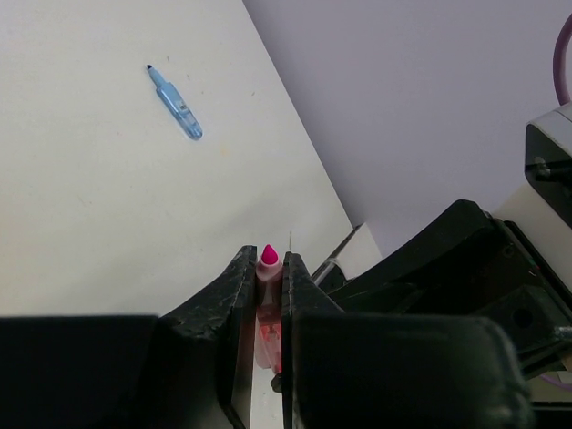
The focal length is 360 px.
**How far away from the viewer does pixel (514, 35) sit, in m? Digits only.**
0.571

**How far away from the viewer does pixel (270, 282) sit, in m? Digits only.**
0.127

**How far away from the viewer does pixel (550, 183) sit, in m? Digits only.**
0.148

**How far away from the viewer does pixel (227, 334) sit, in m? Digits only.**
0.073

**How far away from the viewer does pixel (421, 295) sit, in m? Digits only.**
0.190

